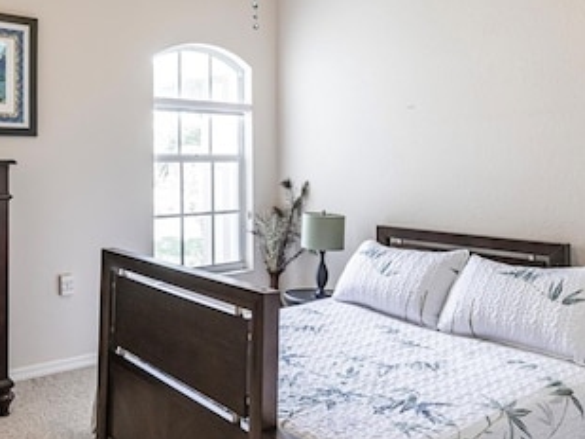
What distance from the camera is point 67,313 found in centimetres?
369

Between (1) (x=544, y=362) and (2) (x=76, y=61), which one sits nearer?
(1) (x=544, y=362)

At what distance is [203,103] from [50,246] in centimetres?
157

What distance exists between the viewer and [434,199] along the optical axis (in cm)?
391

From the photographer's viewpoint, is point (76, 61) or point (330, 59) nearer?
point (76, 61)

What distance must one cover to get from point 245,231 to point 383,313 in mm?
1610

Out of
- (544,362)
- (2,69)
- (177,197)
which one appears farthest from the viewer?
(177,197)

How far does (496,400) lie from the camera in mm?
2294

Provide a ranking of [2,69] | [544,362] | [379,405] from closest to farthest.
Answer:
[379,405] → [544,362] → [2,69]

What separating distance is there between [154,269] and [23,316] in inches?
62.1

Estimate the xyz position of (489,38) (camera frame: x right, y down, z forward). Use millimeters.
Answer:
(1090, -1038, 3563)

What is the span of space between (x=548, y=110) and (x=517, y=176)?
0.39m

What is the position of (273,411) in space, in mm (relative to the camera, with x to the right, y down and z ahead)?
(-74, 590, 1948)

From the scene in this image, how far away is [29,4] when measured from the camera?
3336 mm

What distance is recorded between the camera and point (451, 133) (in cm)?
379

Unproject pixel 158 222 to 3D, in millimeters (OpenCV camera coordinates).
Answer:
(-976, 22, 4224)

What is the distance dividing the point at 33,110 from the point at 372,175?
2.29m

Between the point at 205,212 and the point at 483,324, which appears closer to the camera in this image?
the point at 483,324

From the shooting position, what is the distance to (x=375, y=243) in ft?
12.7

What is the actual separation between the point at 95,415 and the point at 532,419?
1.79 metres

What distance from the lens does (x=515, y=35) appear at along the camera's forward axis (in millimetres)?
3460

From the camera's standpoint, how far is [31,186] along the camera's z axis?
3.44 m

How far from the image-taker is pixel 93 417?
2.81 meters
